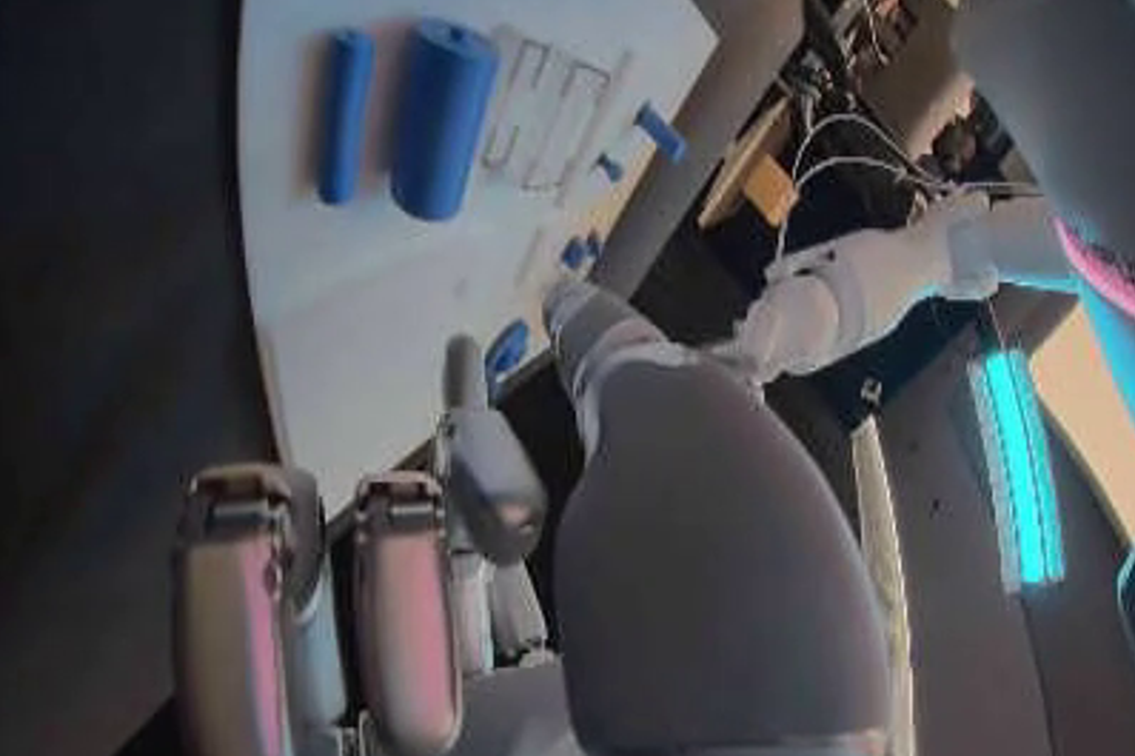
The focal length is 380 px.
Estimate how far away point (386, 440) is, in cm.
31.8
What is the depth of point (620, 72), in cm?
21.4
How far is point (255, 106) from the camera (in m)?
0.080
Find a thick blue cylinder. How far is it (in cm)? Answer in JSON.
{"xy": [449, 81], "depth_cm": 10.6}
